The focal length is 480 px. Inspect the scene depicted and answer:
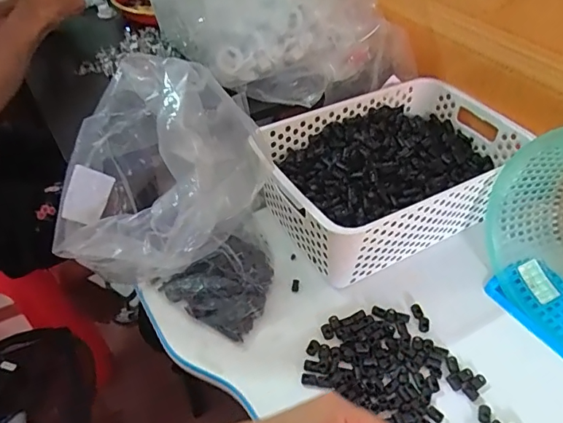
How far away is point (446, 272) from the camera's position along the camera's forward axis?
57.7cm

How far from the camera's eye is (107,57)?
2.510 ft

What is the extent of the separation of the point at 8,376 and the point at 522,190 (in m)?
0.81

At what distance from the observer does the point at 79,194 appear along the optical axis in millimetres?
540

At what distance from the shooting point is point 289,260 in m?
0.59

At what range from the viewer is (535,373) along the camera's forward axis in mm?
484

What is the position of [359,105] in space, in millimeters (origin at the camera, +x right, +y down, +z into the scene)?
(109, -149, 674)

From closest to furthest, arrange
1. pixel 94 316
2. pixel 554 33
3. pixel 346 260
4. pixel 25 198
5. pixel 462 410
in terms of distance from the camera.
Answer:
pixel 462 410
pixel 346 260
pixel 554 33
pixel 25 198
pixel 94 316

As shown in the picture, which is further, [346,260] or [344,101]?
[344,101]

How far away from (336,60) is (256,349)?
444 mm

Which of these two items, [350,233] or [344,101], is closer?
[350,233]

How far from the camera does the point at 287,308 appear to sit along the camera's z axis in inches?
21.07

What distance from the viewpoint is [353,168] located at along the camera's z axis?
0.60m

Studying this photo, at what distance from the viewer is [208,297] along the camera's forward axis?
516 mm

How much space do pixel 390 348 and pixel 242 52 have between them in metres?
0.43

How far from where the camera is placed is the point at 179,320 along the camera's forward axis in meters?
0.52

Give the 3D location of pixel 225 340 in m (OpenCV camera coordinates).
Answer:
(-0.059, 0.136, 0.506)

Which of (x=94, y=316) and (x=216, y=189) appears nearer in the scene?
(x=216, y=189)

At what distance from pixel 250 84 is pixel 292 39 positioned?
0.308 feet

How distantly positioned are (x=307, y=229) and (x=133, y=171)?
0.761ft

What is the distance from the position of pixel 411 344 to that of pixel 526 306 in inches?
6.13

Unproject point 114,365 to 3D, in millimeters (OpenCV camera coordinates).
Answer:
(-411, 379, 1185)

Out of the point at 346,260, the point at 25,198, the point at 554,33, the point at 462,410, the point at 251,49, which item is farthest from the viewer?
the point at 25,198
